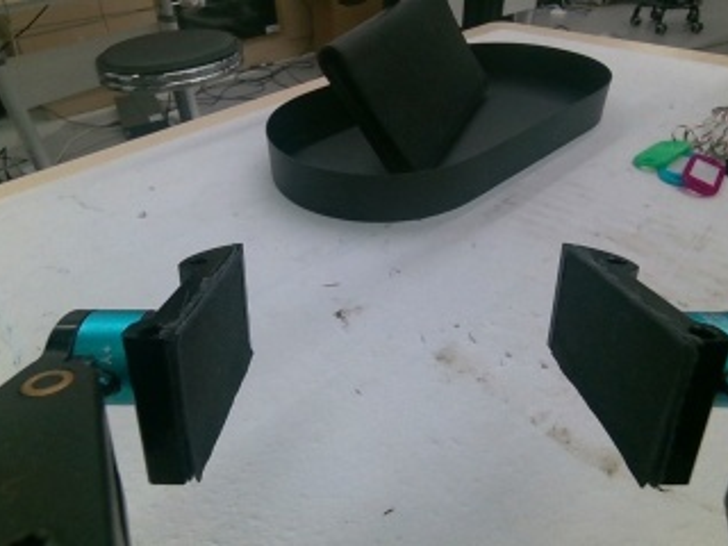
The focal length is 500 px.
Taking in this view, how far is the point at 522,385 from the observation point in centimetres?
19.2

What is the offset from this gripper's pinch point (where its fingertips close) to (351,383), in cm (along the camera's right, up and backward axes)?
(-1.3, -3.6, -8.2)

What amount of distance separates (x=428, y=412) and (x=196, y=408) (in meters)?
0.12

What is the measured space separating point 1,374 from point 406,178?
209 millimetres

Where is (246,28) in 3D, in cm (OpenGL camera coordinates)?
(-61.1, 127.5, -255.5)

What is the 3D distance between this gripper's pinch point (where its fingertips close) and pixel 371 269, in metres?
0.14

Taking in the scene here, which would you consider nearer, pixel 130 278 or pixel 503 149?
pixel 130 278

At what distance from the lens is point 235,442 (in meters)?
0.18

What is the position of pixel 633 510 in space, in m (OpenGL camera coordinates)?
(0.084, -0.074, -0.153)

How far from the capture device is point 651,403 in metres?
0.08

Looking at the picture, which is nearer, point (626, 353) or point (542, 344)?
point (626, 353)

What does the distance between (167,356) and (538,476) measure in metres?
0.14

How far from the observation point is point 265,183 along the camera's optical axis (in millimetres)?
327

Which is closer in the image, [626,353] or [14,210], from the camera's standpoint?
[626,353]

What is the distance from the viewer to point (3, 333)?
0.23 meters

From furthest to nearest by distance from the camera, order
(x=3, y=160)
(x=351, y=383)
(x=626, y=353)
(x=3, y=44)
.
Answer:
1. (x=3, y=160)
2. (x=3, y=44)
3. (x=351, y=383)
4. (x=626, y=353)

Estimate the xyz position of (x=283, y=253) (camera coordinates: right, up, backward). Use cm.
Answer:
(-4.3, 1.0, -26.5)

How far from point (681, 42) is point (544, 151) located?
9.884 ft

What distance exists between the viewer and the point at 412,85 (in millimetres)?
324

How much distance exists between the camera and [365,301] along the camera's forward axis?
0.23m

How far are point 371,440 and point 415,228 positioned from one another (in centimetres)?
13.5

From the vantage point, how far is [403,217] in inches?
11.11

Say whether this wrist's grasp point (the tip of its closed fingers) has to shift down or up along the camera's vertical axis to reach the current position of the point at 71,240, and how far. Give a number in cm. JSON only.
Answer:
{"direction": "up", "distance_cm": 2.7}

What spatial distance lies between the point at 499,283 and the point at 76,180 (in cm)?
29.4

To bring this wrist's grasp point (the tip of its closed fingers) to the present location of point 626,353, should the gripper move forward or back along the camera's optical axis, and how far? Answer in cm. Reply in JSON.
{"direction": "back", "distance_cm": 2.9}

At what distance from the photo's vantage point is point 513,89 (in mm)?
450

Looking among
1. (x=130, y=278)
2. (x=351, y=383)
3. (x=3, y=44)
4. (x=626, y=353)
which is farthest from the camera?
(x=3, y=44)
